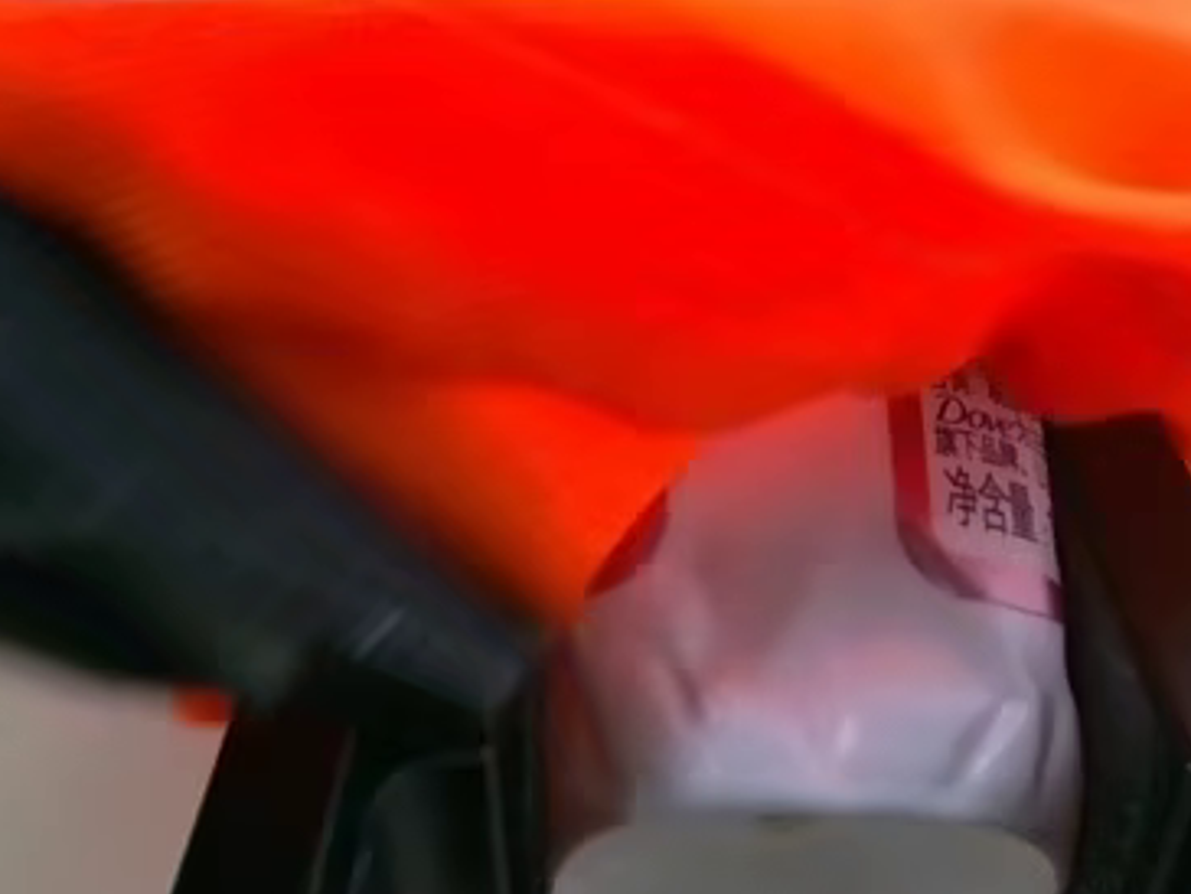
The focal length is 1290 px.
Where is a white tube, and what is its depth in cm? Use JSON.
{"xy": [817, 732], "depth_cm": 6.0}
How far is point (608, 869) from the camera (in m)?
0.064
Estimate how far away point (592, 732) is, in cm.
6.2
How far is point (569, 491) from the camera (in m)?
0.062
